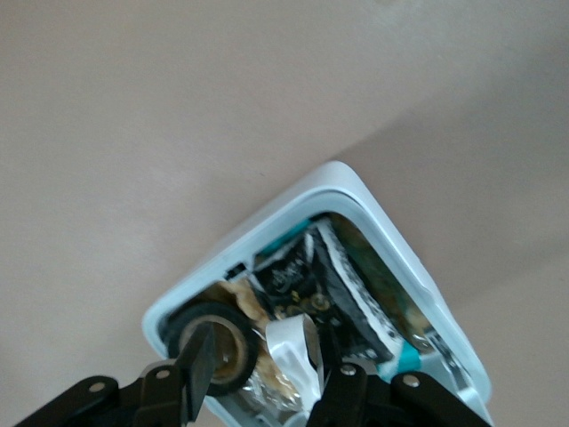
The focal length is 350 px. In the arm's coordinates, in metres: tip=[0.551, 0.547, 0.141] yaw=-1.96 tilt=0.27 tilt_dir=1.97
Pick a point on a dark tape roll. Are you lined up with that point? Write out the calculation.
Dark tape roll: at (236, 337)
Spot straight below the gripper: (273, 316)
Gap right in the image ≈ -0.020 m
Gap up in the image ≈ -0.014 m
Image right, in the arm's axes = (cos(yaw), sin(yaw)) = (cos(-1.96), sin(-1.96)) = (-0.379, -0.925)
Image up, in the arm's axes = (-sin(yaw), cos(yaw)) = (0.925, -0.379)
Move = gap right · image right + gap up · image up = -0.020 · (-0.379, -0.925) + (-0.014) · (0.925, -0.379) = (-0.005, 0.024) m
Goal = tip + move = (0.551, 0.547) + (-0.005, 0.024) = (0.546, 0.571) m
Length of the move = √((-0.005)² + 0.024²) = 0.025 m
Lined up (within 0.02 m)? 0.025 ≥ 0.02, so no
